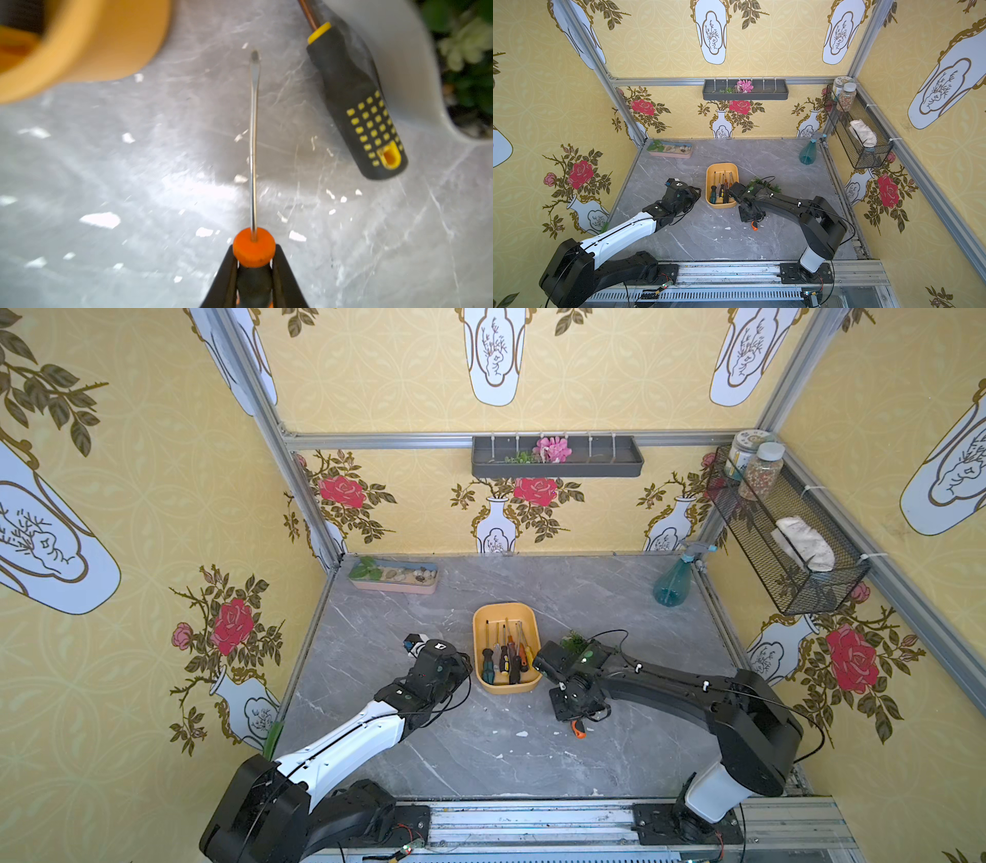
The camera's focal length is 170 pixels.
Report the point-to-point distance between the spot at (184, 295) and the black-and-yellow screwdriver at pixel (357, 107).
~20.9 centimetres

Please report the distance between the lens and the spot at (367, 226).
~15.6 centimetres

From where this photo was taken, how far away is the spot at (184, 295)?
~16.7 centimetres

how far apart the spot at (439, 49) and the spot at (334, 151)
~7.4 centimetres

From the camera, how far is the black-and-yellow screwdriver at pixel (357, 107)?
~9.7 centimetres

